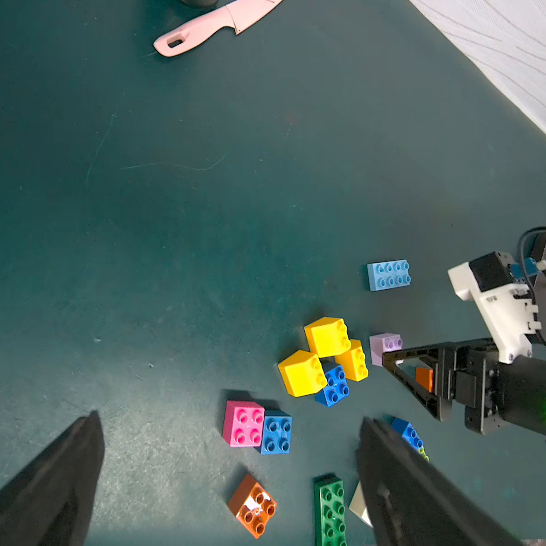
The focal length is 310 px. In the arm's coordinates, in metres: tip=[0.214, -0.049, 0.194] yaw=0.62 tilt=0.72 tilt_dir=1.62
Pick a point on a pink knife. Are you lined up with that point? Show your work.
Pink knife: at (189, 32)
Where the gripper would land if lowered vertically: (139, 356)
Offset right in the picture ≈ 0.034 m
Offset up in the picture ≈ 0.285 m
Picture right, in the arm's axes = (cos(yaw), sin(yaw)) = (cos(0.62), sin(0.62)) = (0.814, 0.581)
Picture up, in the arm's axes = (-sin(yaw), cos(yaw)) = (-0.581, 0.814)
Move = offset right · picture right + offset up · picture up = 0.034 · (0.814, 0.581) + 0.285 · (-0.581, 0.814) = (-0.138, 0.252) m
Target = tip + move = (0.214, -0.049) + (-0.138, 0.252) = (0.076, 0.203) m
Distance to move = √((-0.138)² + 0.252²) = 0.287 m
Lined up (within 0.02 m)? 0.287 ≥ 0.02, so no
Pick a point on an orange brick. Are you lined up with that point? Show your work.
Orange brick: at (252, 505)
Where the gripper would land if lowered vertically: (139, 356)
Offset right in the picture ≈ 0.100 m
Offset up in the picture ≈ -0.125 m
Picture right, in the arm's axes = (cos(yaw), sin(yaw)) = (cos(0.62), sin(0.62)) = (0.814, 0.581)
Picture up, in the arm's axes = (-sin(yaw), cos(yaw)) = (-0.581, 0.814)
Move = offset right · picture right + offset up · picture up = 0.100 · (0.814, 0.581) + (-0.125) · (-0.581, 0.814) = (0.154, -0.044) m
Target = tip + move = (0.214, -0.049) + (0.154, -0.044) = (0.368, -0.093) m
Distance to move = √(0.154² + (-0.044)²) = 0.160 m
Lined up (within 0.02 m)? 0.160 ≥ 0.02, so no
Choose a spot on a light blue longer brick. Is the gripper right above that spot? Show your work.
Light blue longer brick: at (389, 274)
Where the gripper would land if lowered vertically: (139, 356)
Offset right in the picture ≈ 0.295 m
Offset up in the picture ≈ 0.077 m
Picture right, in the arm's axes = (cos(yaw), sin(yaw)) = (cos(0.62), sin(0.62)) = (0.814, 0.581)
Picture up, in the arm's axes = (-sin(yaw), cos(yaw)) = (-0.581, 0.814)
Move = offset right · picture right + offset up · picture up = 0.295 · (0.814, 0.581) + 0.077 · (-0.581, 0.814) = (0.195, 0.234) m
Target = tip + move = (0.214, -0.049) + (0.195, 0.234) = (0.409, 0.185) m
Distance to move = √(0.195² + 0.234²) = 0.305 m
Lined up (within 0.02 m)? 0.305 ≥ 0.02, so no
